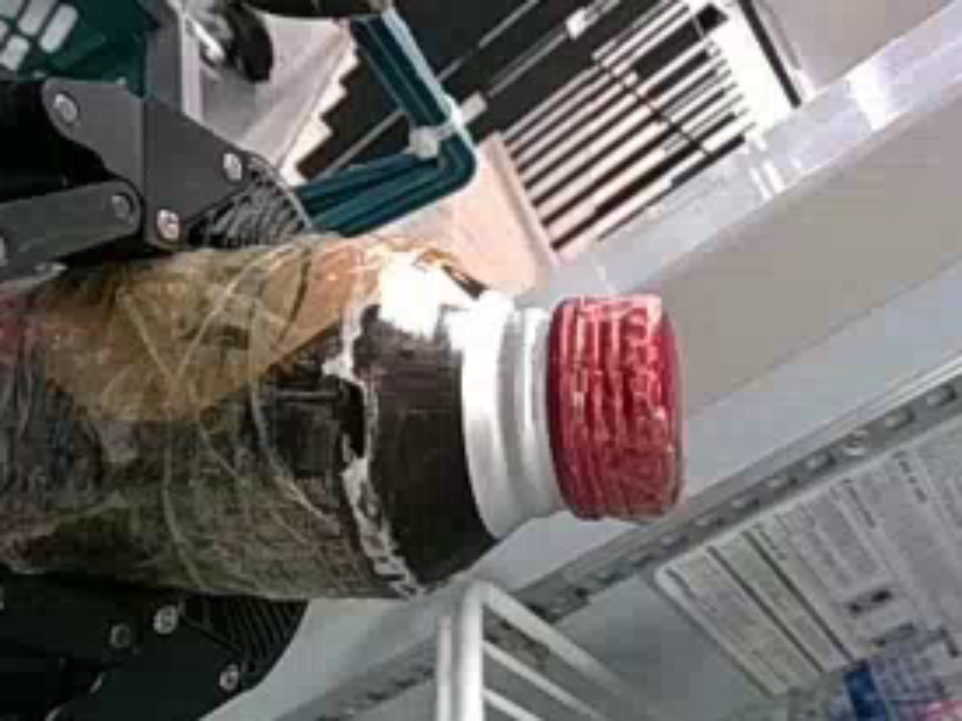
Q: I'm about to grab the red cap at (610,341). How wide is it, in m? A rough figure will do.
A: Around 0.02 meters, I'd say.
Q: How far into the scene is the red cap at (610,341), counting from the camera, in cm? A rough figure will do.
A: Maybe 12 centimeters.
